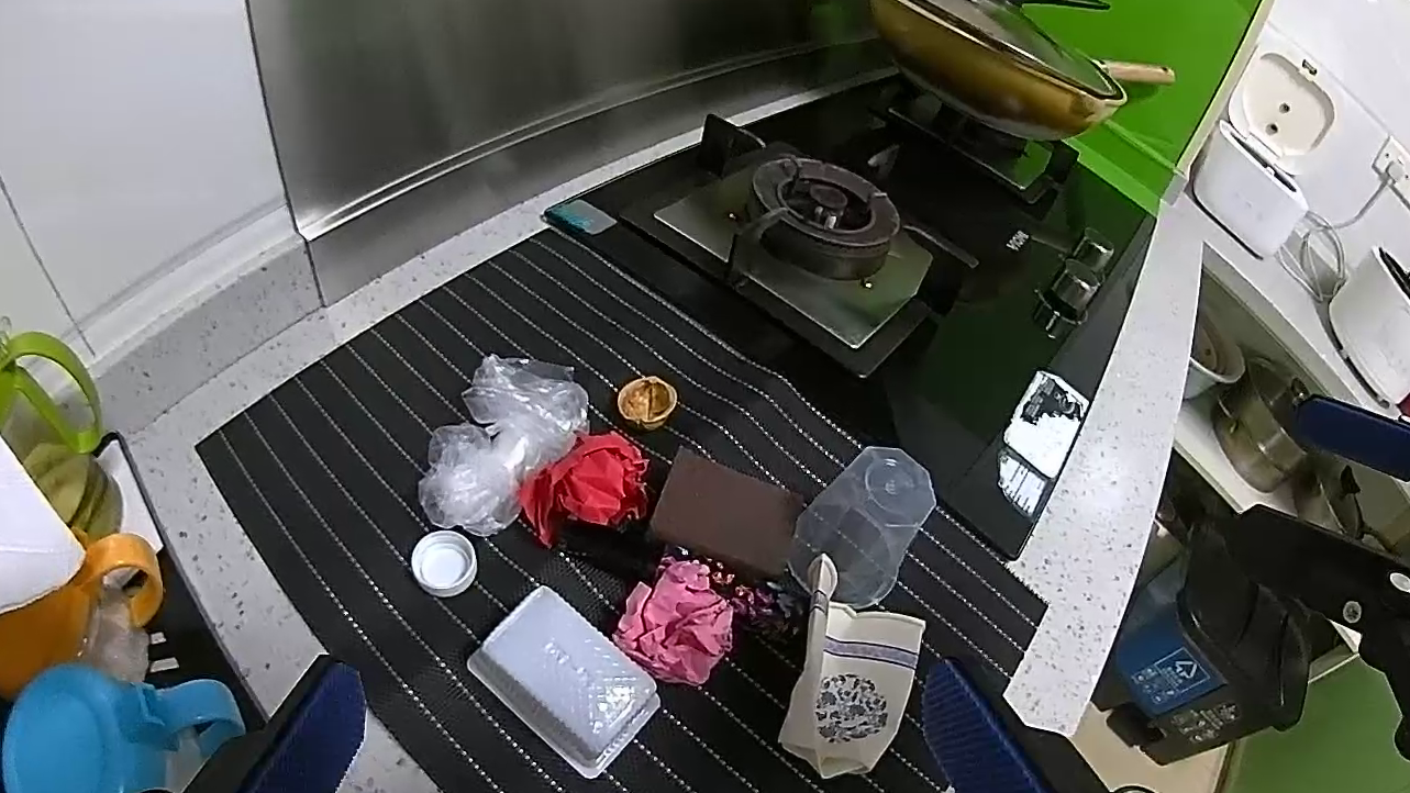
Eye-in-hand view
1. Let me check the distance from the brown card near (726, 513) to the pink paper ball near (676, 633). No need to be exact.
7 centimetres
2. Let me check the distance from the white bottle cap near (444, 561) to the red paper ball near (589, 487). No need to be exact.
8 centimetres
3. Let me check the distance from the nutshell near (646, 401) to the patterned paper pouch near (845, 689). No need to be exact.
19 centimetres
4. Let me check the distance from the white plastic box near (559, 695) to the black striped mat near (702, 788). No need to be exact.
8 centimetres
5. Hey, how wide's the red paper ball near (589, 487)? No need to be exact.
4 centimetres
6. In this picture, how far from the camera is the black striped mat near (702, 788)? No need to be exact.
28 centimetres
